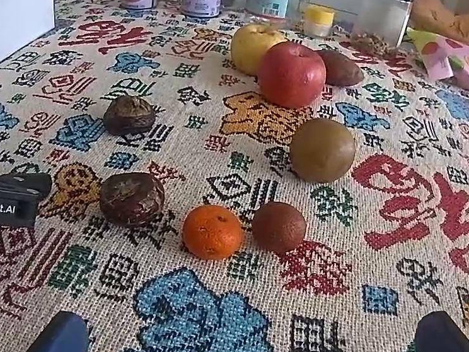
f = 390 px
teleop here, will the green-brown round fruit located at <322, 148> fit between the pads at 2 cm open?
no

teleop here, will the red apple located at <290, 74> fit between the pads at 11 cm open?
yes

